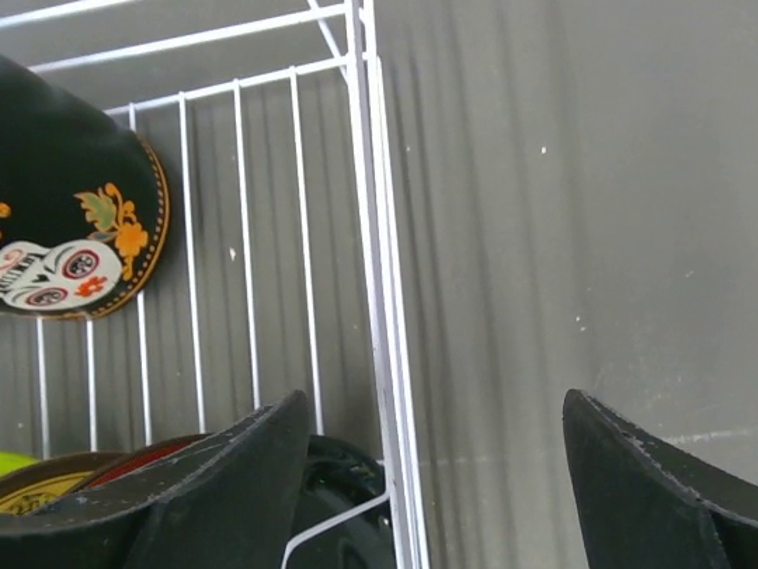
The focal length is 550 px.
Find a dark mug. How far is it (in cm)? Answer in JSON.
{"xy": [82, 181], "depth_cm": 21.6}
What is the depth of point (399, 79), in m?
0.279
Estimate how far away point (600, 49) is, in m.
0.265
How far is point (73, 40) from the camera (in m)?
0.309
